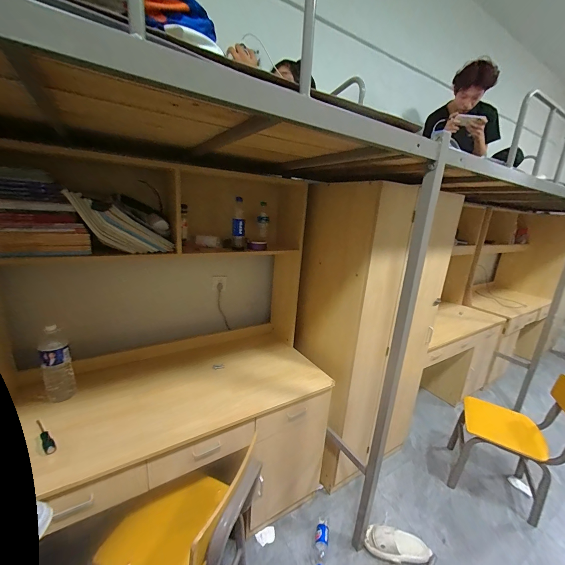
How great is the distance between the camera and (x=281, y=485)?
1255 millimetres

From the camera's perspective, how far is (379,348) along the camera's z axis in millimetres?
1277

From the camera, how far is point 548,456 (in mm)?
1328

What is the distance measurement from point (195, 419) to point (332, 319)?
0.769 metres

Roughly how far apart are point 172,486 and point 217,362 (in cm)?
48.9

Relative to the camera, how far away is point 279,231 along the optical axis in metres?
1.501

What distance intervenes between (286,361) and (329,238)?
0.643 meters

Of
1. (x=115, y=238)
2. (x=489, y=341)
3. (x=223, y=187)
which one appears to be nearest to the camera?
(x=115, y=238)

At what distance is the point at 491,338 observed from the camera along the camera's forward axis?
6.880ft

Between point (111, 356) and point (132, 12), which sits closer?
point (132, 12)

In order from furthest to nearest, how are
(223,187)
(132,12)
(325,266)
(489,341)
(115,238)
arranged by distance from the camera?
1. (489,341)
2. (325,266)
3. (223,187)
4. (115,238)
5. (132,12)

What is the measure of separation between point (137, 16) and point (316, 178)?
104.3 centimetres

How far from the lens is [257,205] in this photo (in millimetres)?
1332

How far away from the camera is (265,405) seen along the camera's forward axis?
3.550ft

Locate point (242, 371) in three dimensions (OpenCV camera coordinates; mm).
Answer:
(-186, 415, 1271)

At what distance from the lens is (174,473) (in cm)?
91.1

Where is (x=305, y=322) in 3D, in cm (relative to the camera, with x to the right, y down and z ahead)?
(12.9, 21.9, 150.9)

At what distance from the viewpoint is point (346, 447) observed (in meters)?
1.295

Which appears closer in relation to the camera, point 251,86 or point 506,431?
point 251,86

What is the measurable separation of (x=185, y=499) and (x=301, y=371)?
64.4 cm

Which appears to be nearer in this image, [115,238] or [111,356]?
[115,238]

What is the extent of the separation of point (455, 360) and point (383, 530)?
4.480 feet

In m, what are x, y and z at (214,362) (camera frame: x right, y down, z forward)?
(-0.326, 0.384, 1.311)
